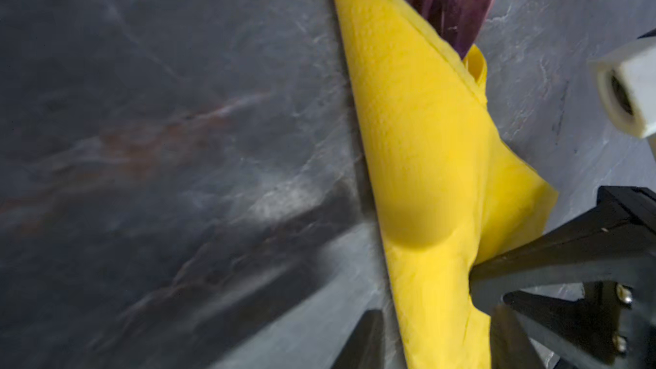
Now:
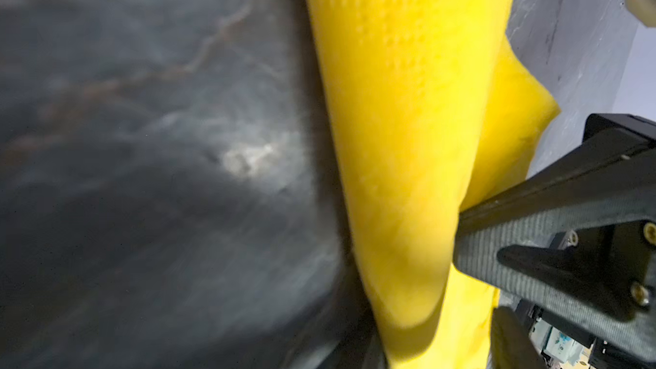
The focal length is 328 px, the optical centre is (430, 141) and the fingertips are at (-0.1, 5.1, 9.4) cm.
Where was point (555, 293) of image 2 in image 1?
[551, 334]
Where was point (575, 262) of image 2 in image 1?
[579, 312]
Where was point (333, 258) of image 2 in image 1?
[380, 293]
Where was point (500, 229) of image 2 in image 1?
[505, 278]
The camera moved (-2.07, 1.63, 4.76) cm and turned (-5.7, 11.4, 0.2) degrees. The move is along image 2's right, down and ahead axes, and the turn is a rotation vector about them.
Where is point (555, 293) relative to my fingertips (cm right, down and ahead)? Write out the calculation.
In image 1: (551, 334)
Lens distortion: small
Corrected for the turn = (551, 334) rotated by (5.7, -11.4, -0.2) degrees = (478, 284)
Disparity in x = 478 - 555 = -77 px
Pixels from centre = 478 - 430 = 48 px
Depth = (focal length · move right - pixels from centre · move ahead) / disparity = (328 · (-2.07) - 48 · 4.76) / (-77) = (-678.96 - 228.48) / (-77) = -907.44 / (-77) = 11.8 cm
Right of the camera ≈ 4.5 cm
Down from the camera ≈ 5.1 cm
From the fingertips = (right, down, depth) - fingertips = (4.5, 5.1, 11.8) - (-0.1, 5.1, 9.4) = (4.6, 0.0, 2.4) cm
Would closing now pinch that exact spot? no
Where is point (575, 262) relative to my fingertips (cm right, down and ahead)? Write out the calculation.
In image 1: (579, 312)
Lens distortion: small
Corrected for the turn = (579, 312) rotated by (5.7, -11.4, -0.2) degrees = (502, 263)
Disparity in x = 502 - 575 = -73 px
Pixels from centre = 502 - 430 = 72 px
Depth = (focal length · move right - pixels from centre · move ahead) / disparity = (328 · (-2.07) - 72 · 4.76) / (-73) = (-678.96 - 342.72) / (-73) = -1021.68 / (-73) = 14.0 cm
Right of the camera ≈ 6.2 cm
Down from the camera ≈ 4.8 cm
From the fingertips = (right, down, depth) - fingertips = (6.2, 4.8, 14.0) - (-0.1, 5.1, 9.4) = (6.3, -0.3, 4.6) cm
Would closing now pinch that exact spot? no
